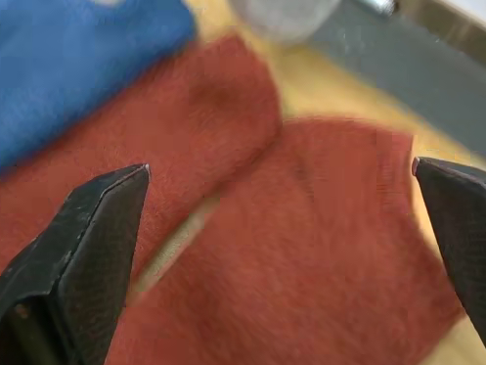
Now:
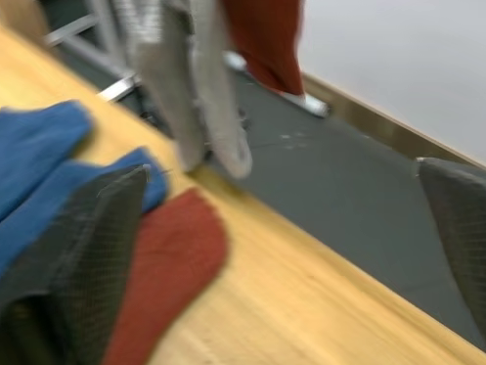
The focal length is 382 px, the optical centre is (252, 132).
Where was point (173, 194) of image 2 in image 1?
[202, 36]
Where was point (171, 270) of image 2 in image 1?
[190, 142]
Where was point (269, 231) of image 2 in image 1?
[349, 98]
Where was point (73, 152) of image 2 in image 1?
out of view
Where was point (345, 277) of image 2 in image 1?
hidden
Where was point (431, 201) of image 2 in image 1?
on the gripper
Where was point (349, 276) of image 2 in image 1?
hidden
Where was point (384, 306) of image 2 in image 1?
out of view
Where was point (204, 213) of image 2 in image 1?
[248, 63]
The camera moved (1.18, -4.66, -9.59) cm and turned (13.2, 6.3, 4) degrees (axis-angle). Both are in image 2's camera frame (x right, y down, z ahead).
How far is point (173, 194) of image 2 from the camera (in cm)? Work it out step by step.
Same point in image 1: (202, 36)
Lens distortion: small
Without the rotation = (202, 36) rotated by (-13.2, -6.3, -4) degrees = (157, 130)
Disparity in y = 130 - 194 = -64 px
Pixels from centre = 130 - 132 = -2 px
Depth = (focal length × move down - pixels from centre × move ahead) / disparity = (382 × (-4.66) - (-2) × (-9.59)) / (-64) = (-1780.12 - 19.18) / (-64) = -1799.3 / (-64) = 28.1 cm
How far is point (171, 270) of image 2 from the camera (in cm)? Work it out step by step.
Same point in image 1: (190, 142)
Lens distortion: small
Without the rotation = (190, 142) rotated by (-13.2, -6.3, -4) degrees = (147, 240)
Disparity in y = 240 - 270 = -30 px
Pixels from centre = 240 - 132 = 108 px
Depth = (focal length × move down - pixels from centre × move ahead) / disparity = (382 × (-4.66) - 108 × (-9.59)) / (-30) = (-1780.12 - (-1035.72)) / (-30) = -744.4 / (-30) = 24.8 cm
